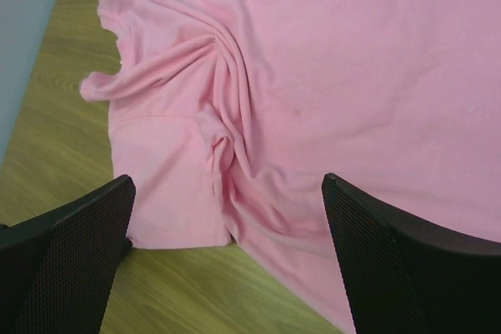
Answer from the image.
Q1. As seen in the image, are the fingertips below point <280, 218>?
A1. no

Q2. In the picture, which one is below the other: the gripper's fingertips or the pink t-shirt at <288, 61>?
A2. the gripper's fingertips

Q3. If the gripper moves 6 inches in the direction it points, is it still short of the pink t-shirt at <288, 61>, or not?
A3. yes

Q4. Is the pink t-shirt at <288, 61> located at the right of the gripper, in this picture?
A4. yes

